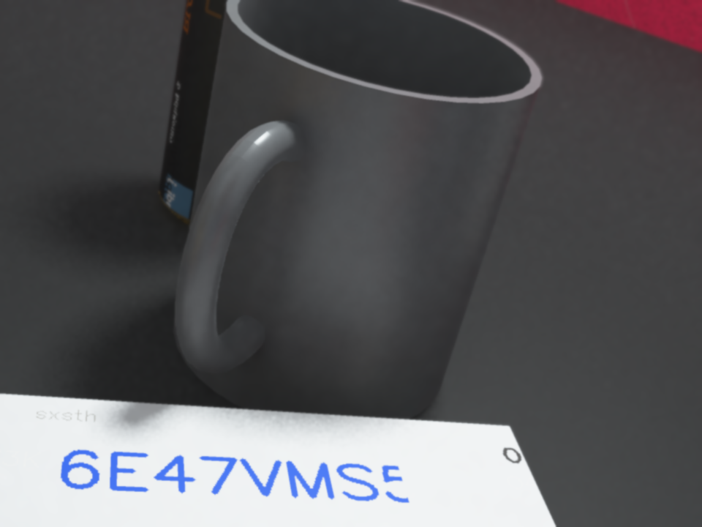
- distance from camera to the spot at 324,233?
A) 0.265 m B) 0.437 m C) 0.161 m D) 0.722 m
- A
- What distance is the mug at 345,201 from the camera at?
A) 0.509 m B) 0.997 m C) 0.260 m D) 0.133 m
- C
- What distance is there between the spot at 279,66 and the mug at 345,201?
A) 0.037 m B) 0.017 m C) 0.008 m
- A
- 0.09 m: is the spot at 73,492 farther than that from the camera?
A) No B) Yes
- B
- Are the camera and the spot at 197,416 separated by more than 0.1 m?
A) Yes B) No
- A
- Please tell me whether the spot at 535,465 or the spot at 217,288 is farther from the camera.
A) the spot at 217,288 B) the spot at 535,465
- B
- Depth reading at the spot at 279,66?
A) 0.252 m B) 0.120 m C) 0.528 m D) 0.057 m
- A
